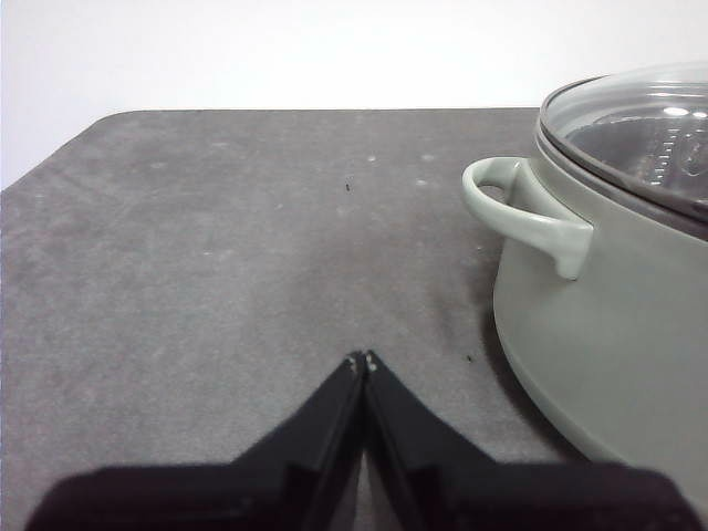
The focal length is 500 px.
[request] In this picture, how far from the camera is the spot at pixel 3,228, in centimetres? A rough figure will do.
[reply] 44 cm from the camera.
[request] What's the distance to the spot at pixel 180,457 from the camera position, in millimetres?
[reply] Roughly 246 mm.
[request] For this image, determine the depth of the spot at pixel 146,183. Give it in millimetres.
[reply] The spot at pixel 146,183 sits about 525 mm away.
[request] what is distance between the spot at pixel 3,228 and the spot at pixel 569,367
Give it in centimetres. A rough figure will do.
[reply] Around 47 cm, point to point.
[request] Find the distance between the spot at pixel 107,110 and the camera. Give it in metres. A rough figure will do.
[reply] It's about 0.75 m away.
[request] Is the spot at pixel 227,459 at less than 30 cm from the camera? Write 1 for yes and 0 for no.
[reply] 1
